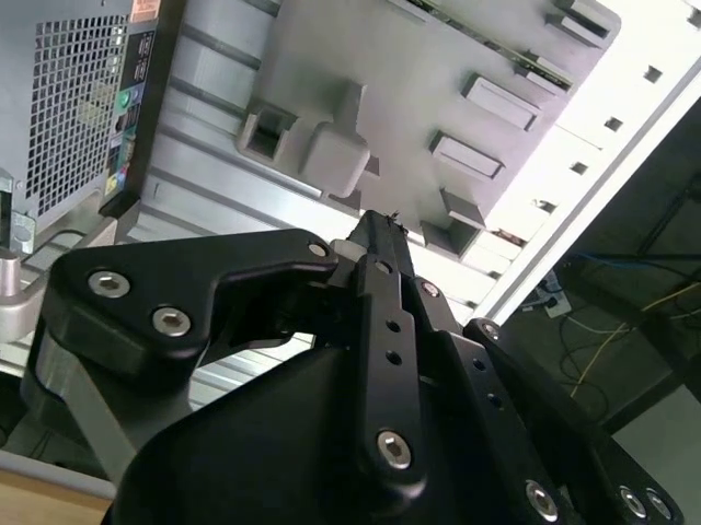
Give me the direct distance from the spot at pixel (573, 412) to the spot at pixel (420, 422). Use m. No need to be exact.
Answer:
approximately 0.05 metres
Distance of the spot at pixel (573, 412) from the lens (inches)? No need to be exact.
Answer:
approximately 4 inches
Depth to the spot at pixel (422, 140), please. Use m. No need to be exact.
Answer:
approximately 0.34 metres
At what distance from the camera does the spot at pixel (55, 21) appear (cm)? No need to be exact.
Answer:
approximately 20 centimetres
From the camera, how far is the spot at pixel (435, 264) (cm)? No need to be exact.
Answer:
approximately 41 centimetres
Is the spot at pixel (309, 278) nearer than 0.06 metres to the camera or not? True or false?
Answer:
false
